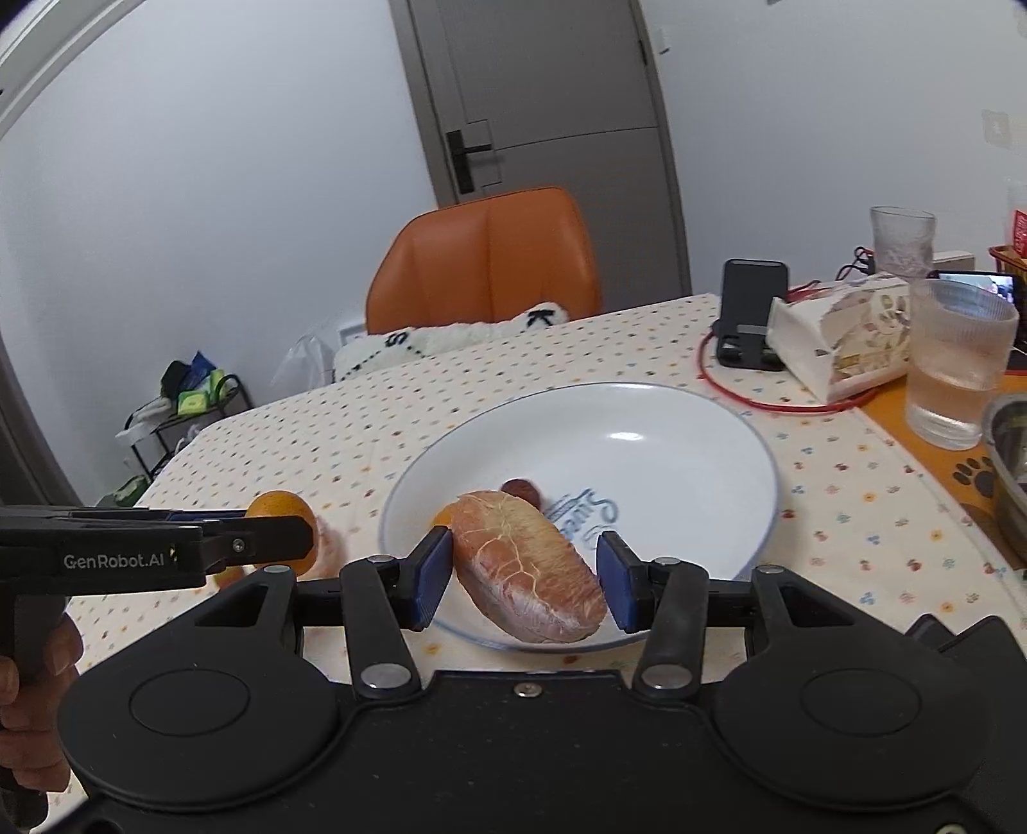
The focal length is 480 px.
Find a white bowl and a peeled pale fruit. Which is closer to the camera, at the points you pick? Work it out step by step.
White bowl: at (658, 464), depth: about 28.4 cm
Peeled pale fruit: at (526, 577), depth: about 11.8 cm
Comparison: 11.8 < 28.4
Closer to the camera: peeled pale fruit
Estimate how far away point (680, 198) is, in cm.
163.1
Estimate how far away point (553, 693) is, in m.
0.055
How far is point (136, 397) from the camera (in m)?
1.756
